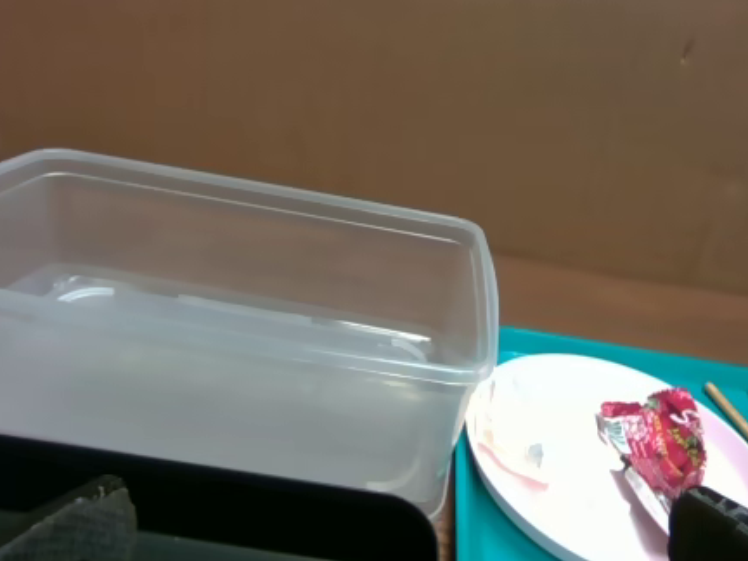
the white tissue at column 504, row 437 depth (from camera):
0.346 meters
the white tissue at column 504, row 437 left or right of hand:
right
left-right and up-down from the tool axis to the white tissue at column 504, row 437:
right 0.061 meters, down 0.150 meters
